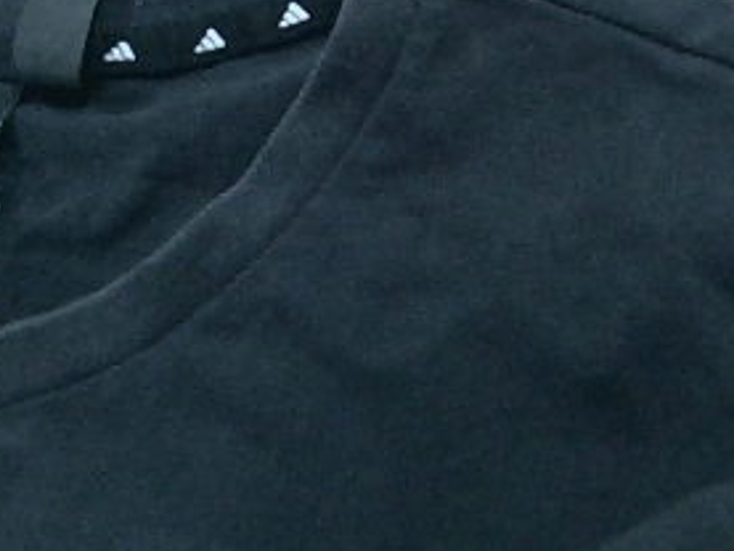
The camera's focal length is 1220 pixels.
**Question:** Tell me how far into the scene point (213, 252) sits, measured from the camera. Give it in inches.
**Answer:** ~9.7 in

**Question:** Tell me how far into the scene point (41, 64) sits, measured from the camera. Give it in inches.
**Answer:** ~10.1 in

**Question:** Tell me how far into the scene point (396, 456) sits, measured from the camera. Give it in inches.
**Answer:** ~9.2 in

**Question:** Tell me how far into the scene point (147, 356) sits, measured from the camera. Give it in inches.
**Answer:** ~9.7 in

